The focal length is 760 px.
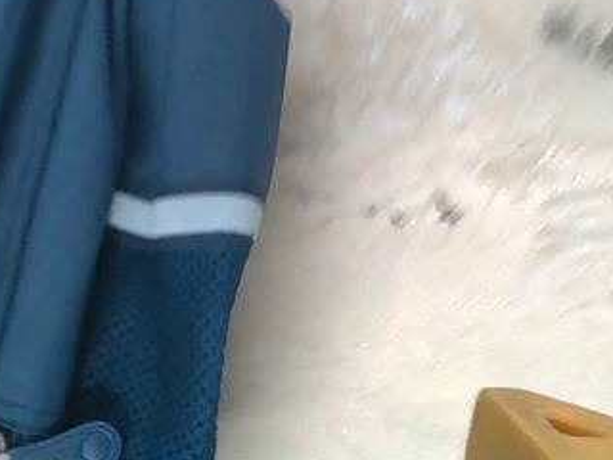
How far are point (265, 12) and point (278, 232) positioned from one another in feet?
0.258

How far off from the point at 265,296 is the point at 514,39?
0.401ft

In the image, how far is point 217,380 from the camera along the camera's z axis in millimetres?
201

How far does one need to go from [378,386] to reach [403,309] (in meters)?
0.026

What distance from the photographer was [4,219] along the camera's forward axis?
0.210 m

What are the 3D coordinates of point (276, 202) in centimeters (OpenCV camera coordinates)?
(-1.1, -1.0, 27.2)

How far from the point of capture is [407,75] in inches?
10.56

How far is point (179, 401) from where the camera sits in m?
0.206

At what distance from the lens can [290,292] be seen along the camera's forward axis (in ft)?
0.870

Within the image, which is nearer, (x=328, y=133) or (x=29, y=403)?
(x=29, y=403)

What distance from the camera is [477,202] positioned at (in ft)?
0.838

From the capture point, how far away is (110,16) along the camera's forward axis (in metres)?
0.230

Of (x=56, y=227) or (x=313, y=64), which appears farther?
(x=313, y=64)

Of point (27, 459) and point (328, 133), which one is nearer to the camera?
point (27, 459)

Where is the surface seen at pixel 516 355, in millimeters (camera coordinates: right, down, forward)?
(63, 38, 245)

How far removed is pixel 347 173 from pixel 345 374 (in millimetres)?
68

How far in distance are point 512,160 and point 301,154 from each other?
7.1 centimetres

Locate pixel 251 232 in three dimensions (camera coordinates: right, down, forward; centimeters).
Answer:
(-1.5, 0.1, 21.0)

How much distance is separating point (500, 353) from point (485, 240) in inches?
1.39

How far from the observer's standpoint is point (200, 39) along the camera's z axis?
21.9cm

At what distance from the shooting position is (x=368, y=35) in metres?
0.274
